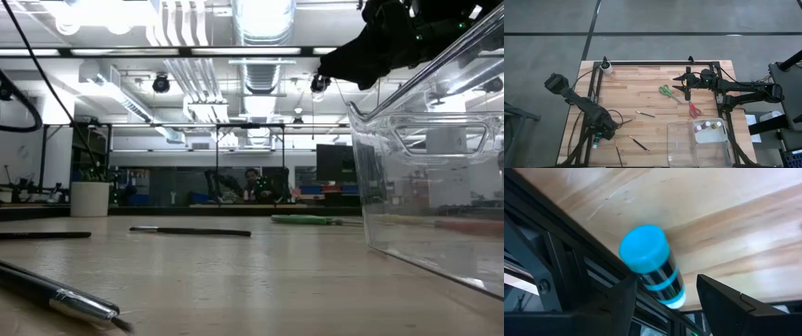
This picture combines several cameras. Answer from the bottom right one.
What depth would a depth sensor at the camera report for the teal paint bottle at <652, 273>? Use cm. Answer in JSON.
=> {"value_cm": 9.4}
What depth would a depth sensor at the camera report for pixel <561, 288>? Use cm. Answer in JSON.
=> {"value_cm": 9.4}
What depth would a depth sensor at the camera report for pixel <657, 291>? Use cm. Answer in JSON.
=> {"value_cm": 11.0}
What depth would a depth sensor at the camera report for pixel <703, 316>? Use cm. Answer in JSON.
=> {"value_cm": 24.9}
